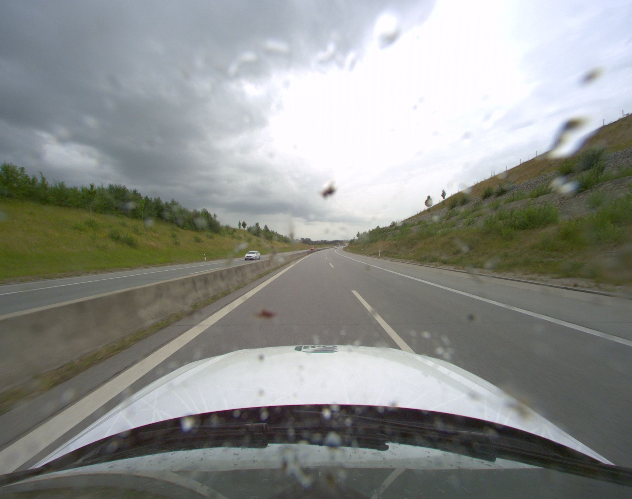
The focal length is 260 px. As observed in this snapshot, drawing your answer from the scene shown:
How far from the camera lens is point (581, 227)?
13.5m

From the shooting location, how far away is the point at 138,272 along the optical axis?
21.0 metres

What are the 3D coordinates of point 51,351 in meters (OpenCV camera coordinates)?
(-3.39, 1.29, 3.29)

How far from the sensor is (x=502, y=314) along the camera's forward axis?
5884mm

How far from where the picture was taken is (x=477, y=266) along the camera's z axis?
16755 mm

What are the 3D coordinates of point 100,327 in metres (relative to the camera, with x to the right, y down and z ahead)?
(-3.49, 1.25, 4.17)

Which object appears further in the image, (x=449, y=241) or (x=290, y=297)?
(x=449, y=241)

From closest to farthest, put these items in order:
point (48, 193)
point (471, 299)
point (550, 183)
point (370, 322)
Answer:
point (370, 322) < point (471, 299) < point (550, 183) < point (48, 193)

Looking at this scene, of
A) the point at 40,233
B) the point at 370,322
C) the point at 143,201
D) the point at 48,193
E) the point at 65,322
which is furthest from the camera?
the point at 143,201

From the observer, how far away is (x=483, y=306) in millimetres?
6710

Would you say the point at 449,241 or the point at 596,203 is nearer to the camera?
the point at 596,203

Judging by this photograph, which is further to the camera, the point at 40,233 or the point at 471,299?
the point at 40,233

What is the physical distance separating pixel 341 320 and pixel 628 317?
19.9 feet

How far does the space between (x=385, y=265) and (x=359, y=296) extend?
48.6 ft

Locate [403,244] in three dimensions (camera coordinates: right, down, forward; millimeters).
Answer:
(13239, -741, 39289)

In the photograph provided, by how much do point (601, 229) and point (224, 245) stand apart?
59.7m

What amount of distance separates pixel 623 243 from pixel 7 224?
41141 mm

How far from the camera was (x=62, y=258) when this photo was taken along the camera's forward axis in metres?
20.7

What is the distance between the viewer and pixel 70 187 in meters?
37.5

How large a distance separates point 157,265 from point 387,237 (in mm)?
51403

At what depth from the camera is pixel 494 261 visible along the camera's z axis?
50.1ft

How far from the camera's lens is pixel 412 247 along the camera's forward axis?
35217mm

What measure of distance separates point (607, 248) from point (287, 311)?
14.4m
